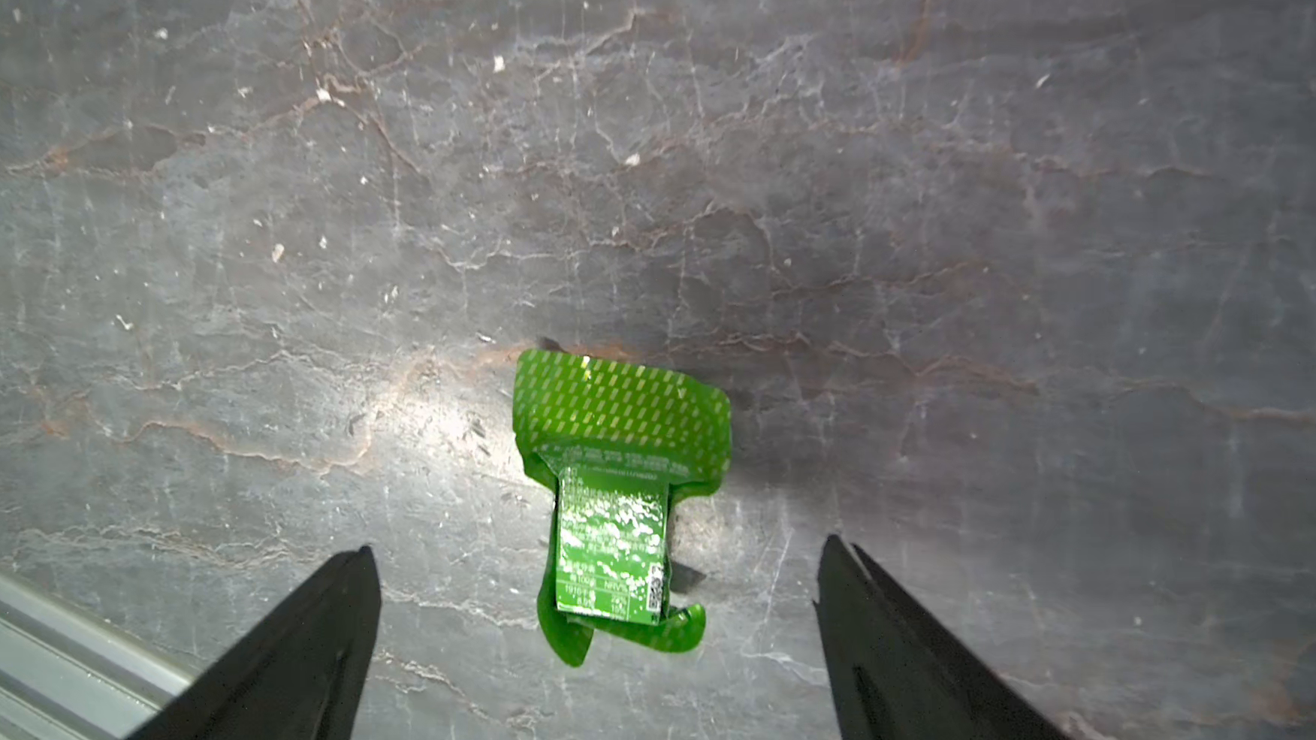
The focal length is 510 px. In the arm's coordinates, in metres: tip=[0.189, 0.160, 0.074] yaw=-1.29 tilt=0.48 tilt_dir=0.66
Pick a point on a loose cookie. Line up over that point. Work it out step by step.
Loose cookie: pixel (613, 494)
Spot straight below the gripper: (624, 498)
Error right in the picture: about -0.004 m
Error up in the picture: about 0.001 m
Picture right, in the arm's axes = (cos(yaw), sin(yaw)) = (cos(-1.29), sin(-1.29)) = (0.277, -0.961)
Picture up, in the arm's axes = (-sin(yaw), cos(yaw)) = (0.961, 0.277)
Move = error right * picture right + error up * picture up = -0.004 * (0.277, -0.961) + 0.001 * (0.961, 0.277) = (0.000, 0.004) m
New position = tip + move = (0.189, 0.160) + (0.000, 0.004) = (0.189, 0.164) m
Length of the move = sqrt(0.000^2 + 0.004^2) = 0.004 m
Lined up already (within 0.02 m)? 0.004 < 0.02, so yes
